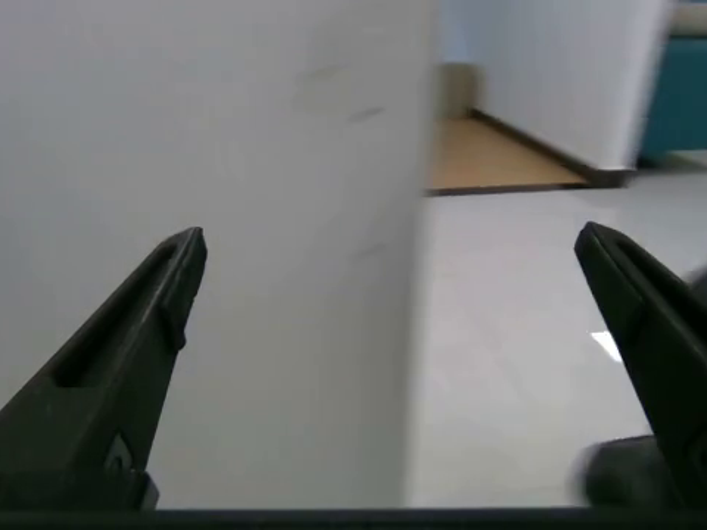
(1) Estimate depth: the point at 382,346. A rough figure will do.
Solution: 0.47 metres.
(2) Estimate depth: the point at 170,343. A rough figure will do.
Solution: 0.11 metres.
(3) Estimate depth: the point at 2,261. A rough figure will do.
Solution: 0.35 metres.
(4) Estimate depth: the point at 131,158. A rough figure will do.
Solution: 0.35 metres.
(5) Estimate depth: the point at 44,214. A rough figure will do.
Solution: 0.35 metres.
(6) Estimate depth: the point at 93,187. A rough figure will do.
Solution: 0.35 metres.
